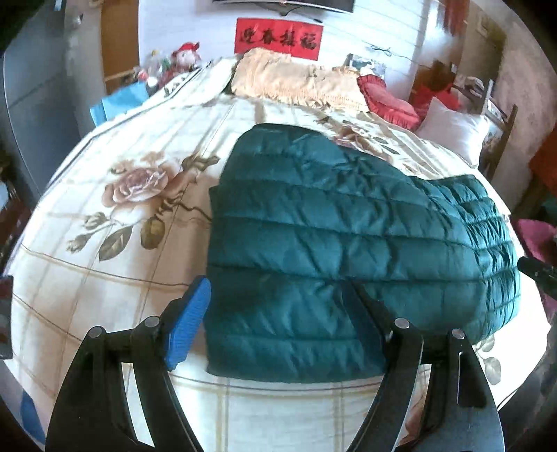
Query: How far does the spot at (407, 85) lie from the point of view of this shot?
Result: 96.4 centimeters from the camera.
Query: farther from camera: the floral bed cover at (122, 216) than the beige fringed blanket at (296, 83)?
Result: No.
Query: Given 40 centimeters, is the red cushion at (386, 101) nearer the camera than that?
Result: No.
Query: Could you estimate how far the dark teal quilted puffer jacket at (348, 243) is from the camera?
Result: I'd estimate 16.3 centimeters.
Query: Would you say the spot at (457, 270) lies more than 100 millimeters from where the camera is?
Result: Yes.
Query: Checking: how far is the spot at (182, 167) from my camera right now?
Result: That's 36.8 centimeters.
